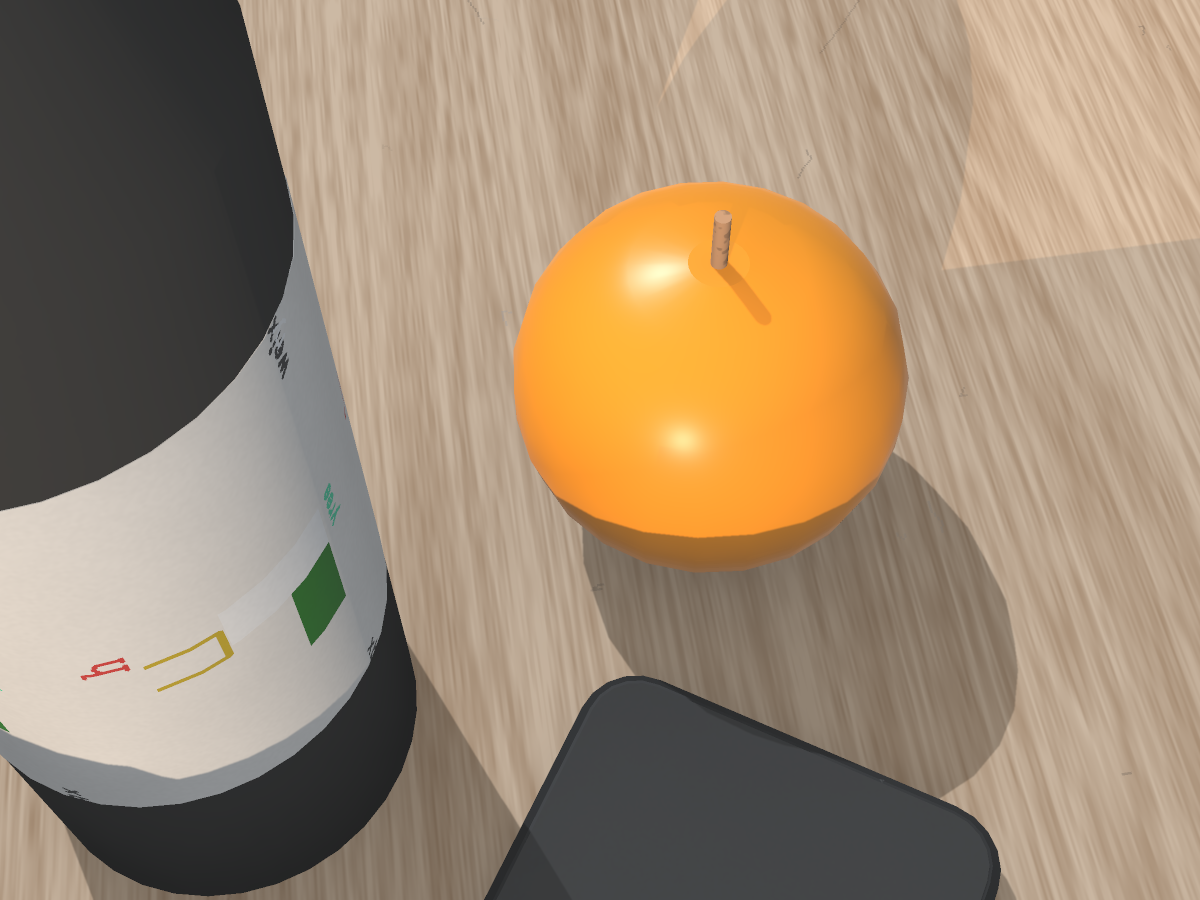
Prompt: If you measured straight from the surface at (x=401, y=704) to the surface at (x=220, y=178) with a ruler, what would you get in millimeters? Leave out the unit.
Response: 122

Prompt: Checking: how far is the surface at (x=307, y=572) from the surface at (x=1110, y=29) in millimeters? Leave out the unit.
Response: 237

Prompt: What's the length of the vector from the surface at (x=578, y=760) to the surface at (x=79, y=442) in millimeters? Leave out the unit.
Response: 121

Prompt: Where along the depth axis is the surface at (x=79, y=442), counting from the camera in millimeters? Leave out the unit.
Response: 135

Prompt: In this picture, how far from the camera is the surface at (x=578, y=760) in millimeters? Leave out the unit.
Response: 237

